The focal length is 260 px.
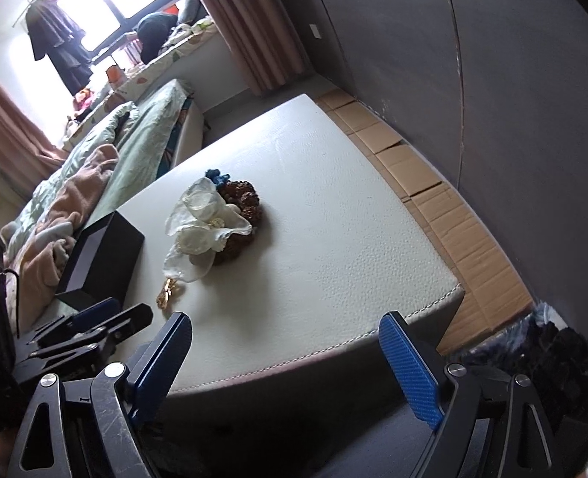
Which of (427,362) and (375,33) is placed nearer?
(427,362)

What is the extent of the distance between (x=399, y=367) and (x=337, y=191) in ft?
0.52

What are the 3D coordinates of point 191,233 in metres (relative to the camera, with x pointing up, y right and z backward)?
(0.005, -0.081, -0.199)

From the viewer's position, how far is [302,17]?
1.08m

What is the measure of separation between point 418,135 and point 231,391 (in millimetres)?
866

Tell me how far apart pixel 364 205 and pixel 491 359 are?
48.3cm

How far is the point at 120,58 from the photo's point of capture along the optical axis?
1.62m

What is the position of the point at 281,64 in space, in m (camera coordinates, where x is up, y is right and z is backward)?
(1.117, -0.072, -1.420)

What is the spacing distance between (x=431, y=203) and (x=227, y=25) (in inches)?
56.95

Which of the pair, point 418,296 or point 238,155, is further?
point 238,155

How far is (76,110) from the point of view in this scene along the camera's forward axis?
1.67 m

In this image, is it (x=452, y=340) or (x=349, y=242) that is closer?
(x=349, y=242)

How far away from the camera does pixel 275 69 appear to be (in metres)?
1.41

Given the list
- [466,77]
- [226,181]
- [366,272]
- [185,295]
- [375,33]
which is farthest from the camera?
[375,33]

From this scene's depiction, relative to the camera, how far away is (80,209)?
19.04 inches

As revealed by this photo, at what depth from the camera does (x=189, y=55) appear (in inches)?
51.59

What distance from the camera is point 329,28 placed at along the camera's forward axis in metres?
0.88

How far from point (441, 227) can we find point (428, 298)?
22.76 inches

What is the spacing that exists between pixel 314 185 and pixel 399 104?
748 millimetres

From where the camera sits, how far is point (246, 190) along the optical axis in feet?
0.80

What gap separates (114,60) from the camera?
1227 mm

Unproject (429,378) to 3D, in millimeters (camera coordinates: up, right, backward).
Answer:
(-43, 42, -65)

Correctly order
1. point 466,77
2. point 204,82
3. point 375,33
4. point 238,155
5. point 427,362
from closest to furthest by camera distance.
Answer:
point 427,362 < point 238,155 < point 466,77 < point 375,33 < point 204,82
